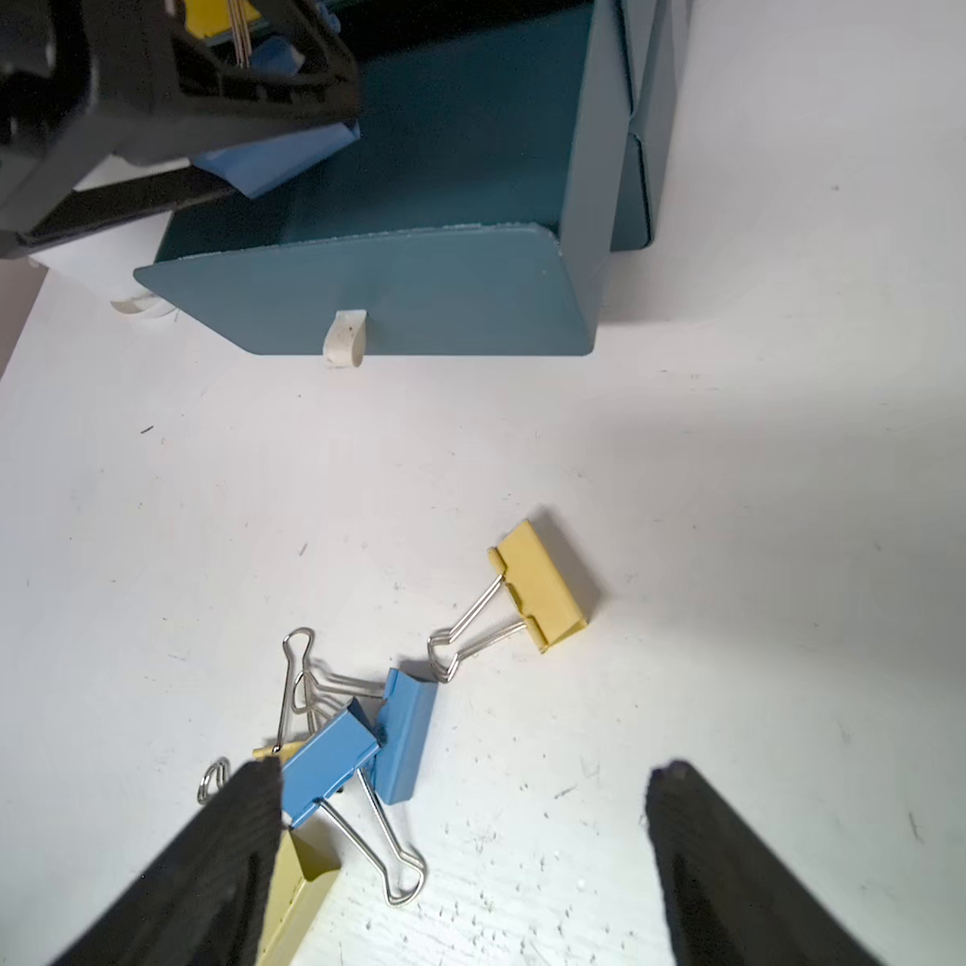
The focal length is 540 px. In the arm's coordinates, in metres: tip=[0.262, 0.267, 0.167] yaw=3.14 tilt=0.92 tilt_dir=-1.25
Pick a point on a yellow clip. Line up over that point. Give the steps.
Yellow clip: at (546, 601)
Going straight down, the gripper lands at: (606, 747)
Gap right in the image ≈ -0.018 m
Gap up in the image ≈ 0.056 m
Image right, in the arm's axes = (cos(yaw), sin(yaw)) = (cos(3.14), sin(3.14)) = (-1.000, 0.002)
Image up, in the arm's axes = (-sin(yaw), cos(yaw)) = (-0.002, -1.000)
Move = gap right × image right + gap up × image up = -0.018 × (-1.000, 0.002) + 0.056 × (-0.002, -1.000) = (0.018, -0.056) m
New position = tip + move = (0.262, 0.267) + (0.018, -0.056) = (0.280, 0.211) m
Distance to move = √(0.018² + (-0.056)²) = 0.059 m
Already lined up (within 0.02 m)? 0.059 ≥ 0.02, so no
